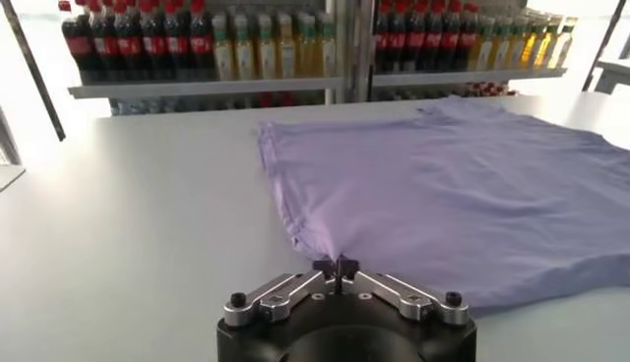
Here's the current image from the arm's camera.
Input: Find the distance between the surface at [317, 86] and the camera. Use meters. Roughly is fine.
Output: 1.17
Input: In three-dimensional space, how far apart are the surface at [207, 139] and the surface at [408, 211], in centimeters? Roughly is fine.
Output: 35
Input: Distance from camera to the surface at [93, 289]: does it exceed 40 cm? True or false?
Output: false
